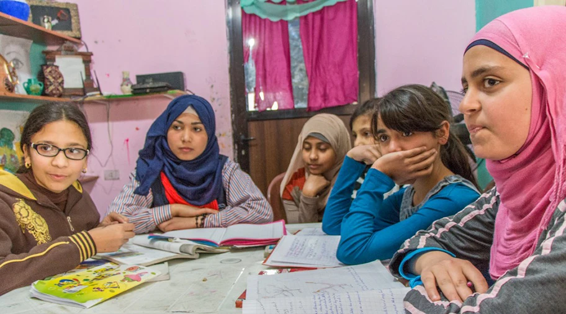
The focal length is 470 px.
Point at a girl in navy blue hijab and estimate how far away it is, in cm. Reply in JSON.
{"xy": [188, 175], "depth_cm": 155.8}
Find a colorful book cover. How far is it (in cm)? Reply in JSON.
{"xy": [91, 284], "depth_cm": 85.2}
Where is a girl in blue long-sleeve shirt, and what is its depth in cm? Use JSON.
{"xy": [399, 163], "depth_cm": 100.6}
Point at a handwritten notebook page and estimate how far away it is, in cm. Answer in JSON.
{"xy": [322, 282], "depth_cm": 80.0}
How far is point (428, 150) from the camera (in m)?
1.015
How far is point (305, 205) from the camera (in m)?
1.616
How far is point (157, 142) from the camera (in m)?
1.600
